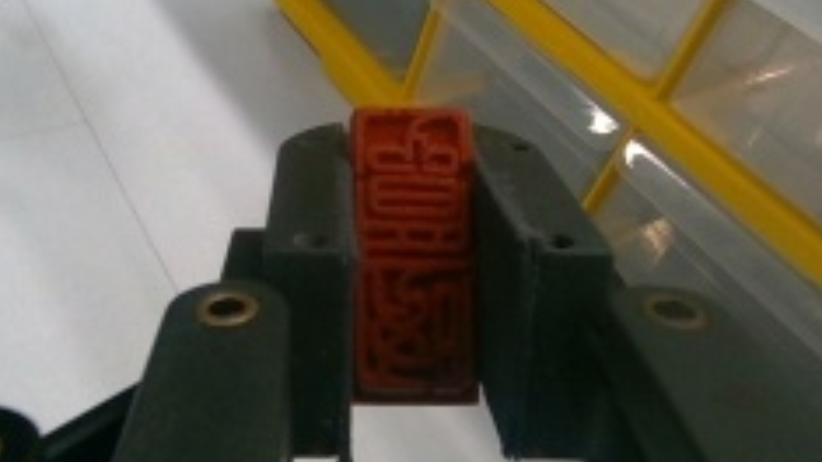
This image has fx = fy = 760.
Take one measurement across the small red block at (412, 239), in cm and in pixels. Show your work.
True size ~ 4.1 cm
Opposite edges: (412, 110), (412, 400)
Size in the image = 400 - 110 = 290 px
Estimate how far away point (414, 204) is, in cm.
9.9
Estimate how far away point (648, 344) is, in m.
0.066
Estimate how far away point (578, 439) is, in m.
0.079
